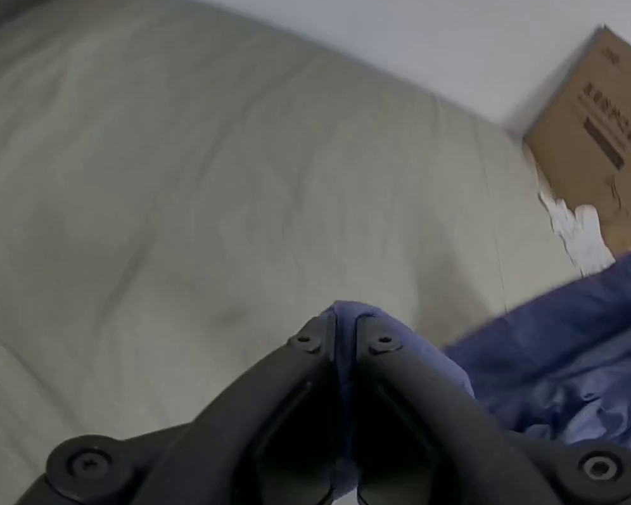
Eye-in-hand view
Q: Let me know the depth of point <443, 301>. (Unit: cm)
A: 47.9 cm
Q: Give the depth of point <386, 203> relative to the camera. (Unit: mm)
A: 557 mm
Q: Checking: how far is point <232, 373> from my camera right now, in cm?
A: 32.8 cm
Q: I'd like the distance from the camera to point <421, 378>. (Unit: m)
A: 0.079 m
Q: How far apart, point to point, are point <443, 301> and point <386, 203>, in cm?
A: 18.0 cm
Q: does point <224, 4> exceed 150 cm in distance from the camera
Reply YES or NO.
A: NO
